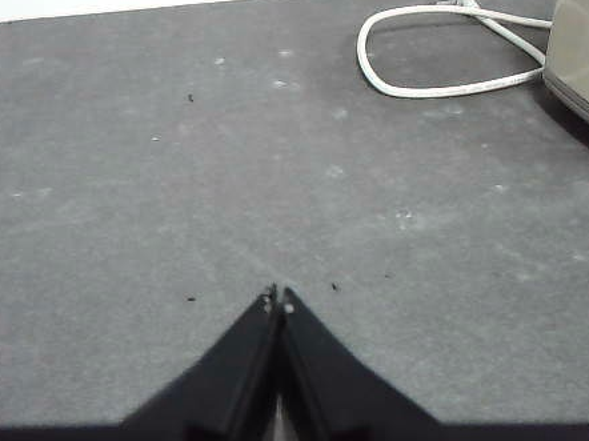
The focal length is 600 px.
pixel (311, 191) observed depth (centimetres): 39
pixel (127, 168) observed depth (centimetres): 42
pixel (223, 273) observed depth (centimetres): 33
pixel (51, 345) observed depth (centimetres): 29
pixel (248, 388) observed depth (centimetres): 9
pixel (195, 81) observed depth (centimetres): 54
